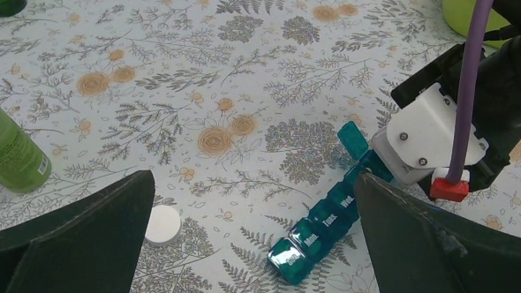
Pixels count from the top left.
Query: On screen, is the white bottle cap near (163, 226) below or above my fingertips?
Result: Below.
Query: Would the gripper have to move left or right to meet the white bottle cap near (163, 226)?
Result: Left.
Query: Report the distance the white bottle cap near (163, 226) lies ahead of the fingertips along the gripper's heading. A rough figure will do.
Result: 70mm.
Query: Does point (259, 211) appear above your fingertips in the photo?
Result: No.
